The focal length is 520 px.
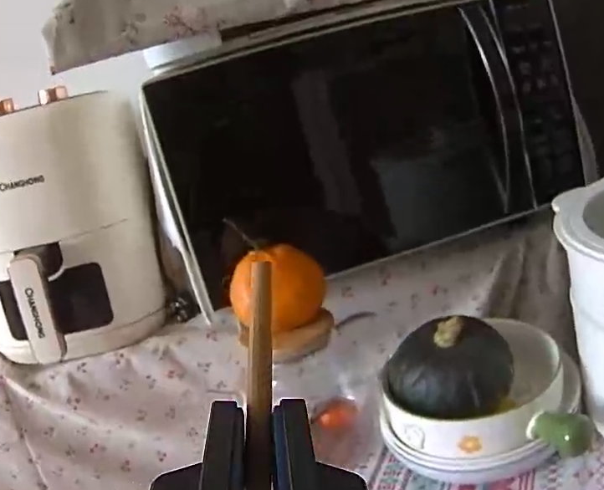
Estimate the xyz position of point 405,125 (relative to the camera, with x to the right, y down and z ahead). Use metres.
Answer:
(0.110, -0.126, 0.637)

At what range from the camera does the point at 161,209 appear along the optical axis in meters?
0.692

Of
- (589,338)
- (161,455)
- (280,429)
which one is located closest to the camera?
(280,429)

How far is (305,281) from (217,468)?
429 millimetres

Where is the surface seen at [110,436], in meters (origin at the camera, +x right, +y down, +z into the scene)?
(-0.230, 0.233, 0.694)

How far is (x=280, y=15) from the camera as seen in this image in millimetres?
561

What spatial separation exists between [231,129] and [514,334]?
332 millimetres

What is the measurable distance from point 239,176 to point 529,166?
0.330m

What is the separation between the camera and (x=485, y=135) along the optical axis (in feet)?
2.155

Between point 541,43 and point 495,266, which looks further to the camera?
point 495,266

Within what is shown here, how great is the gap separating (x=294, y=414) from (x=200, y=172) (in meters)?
0.508

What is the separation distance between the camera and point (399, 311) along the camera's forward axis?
2.360 ft

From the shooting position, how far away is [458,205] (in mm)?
674

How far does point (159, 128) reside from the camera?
583 mm

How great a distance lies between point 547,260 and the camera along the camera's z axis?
74.2 cm

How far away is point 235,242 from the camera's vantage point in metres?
0.627

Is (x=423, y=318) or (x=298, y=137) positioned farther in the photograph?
(x=423, y=318)
